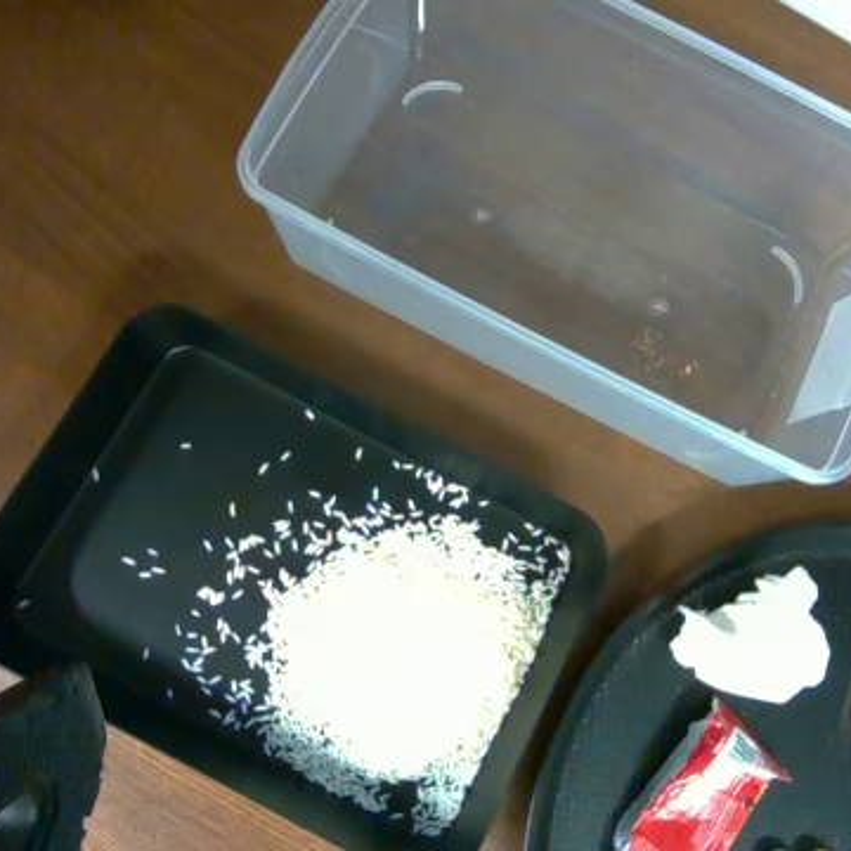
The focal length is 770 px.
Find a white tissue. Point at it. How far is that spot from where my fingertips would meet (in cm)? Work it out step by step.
Where the fingertips would meet: pixel (473, 699), depth: about 9.5 cm
White tissue: pixel (752, 646), depth: about 37.9 cm
Forward = object depth - fingertip depth = 37.9 - 9.5 = 28.4 cm
Right of the fingertips: about 13.6 cm
Down from the fingertips: about 7.5 cm
Total distance = sqrt(forward^2 + right^2 + down^2) = sqrt(28.4^2 + 13.6^2 + 7.5^2) = 32.4 cm
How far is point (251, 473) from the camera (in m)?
0.410
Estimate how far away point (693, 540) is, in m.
0.430
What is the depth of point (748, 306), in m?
0.464
